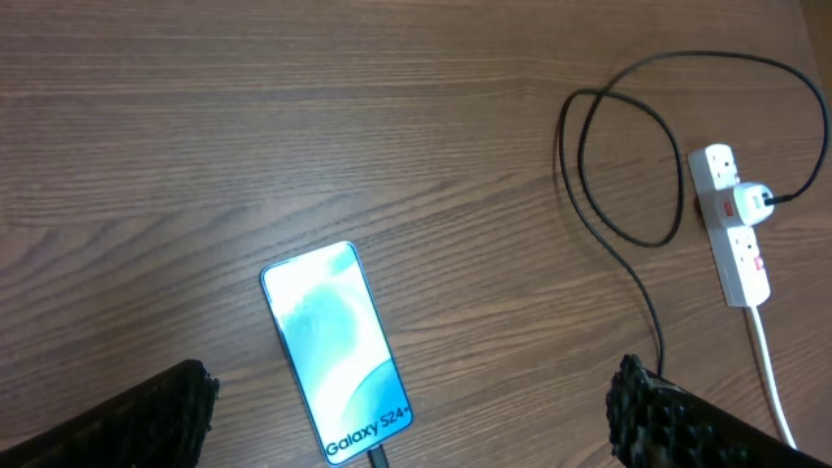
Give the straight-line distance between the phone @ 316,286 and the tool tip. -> 24.1 cm
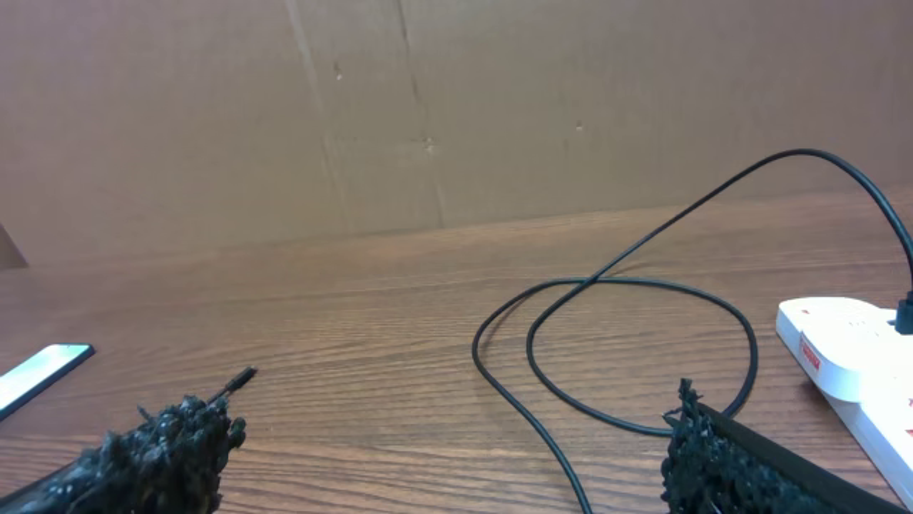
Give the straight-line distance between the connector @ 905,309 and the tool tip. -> 29.1 cm
